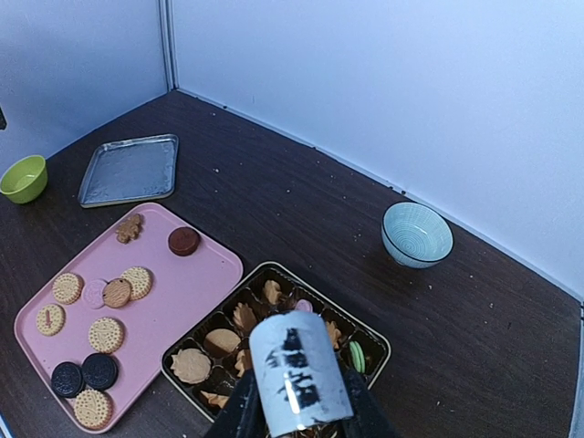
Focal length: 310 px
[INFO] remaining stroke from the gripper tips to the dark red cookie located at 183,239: 12 in.
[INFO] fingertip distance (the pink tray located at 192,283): 13 in.
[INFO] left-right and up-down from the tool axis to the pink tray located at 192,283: 6 in to the left and 6 in down.
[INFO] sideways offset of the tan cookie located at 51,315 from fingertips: 13 in to the left.
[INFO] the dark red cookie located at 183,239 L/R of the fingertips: Left.
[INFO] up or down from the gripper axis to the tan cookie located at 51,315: Down.
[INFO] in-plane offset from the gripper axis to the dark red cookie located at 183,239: 6 in to the left and 4 in down.
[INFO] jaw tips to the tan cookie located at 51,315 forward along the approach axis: 7 in.
